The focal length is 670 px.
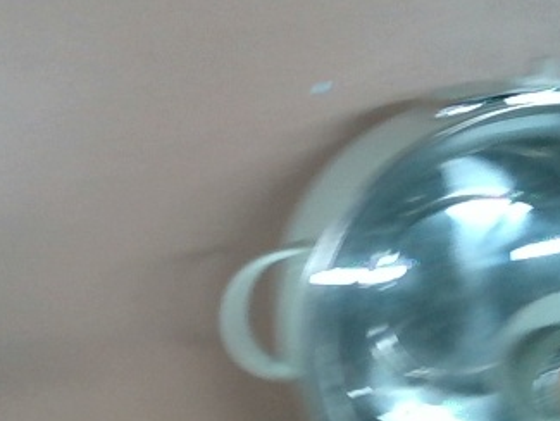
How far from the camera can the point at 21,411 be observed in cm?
47.1

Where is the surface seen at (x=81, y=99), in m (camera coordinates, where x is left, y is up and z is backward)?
(0.135, 0.076, -0.449)

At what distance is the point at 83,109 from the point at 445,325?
0.892 ft

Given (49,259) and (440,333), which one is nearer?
(440,333)

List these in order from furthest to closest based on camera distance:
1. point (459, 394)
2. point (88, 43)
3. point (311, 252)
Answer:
point (88, 43) > point (459, 394) > point (311, 252)

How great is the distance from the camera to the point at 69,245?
1.509 ft

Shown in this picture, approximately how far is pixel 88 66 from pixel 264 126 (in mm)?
125

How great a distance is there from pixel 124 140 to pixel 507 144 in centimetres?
24.0

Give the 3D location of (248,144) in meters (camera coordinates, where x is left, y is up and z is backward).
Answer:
(0.022, 0.045, -0.460)

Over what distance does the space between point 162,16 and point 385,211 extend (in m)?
0.205

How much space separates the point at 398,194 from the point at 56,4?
26.0 centimetres

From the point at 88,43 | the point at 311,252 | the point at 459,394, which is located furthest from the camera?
the point at 88,43

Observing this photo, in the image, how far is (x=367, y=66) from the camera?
1.507 ft

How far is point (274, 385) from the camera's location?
48.1cm

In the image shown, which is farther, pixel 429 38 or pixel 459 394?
pixel 429 38

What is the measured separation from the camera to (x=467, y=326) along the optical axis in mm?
398

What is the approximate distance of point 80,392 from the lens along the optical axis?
1.550 ft

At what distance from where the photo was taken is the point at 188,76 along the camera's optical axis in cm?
45.3

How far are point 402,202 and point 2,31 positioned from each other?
0.938ft

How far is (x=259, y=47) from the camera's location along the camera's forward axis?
0.453 metres

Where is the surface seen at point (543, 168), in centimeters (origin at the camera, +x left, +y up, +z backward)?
(-14.7, 2.3, -39.6)

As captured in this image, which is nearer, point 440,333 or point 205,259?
point 440,333

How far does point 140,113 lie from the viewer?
0.453 metres
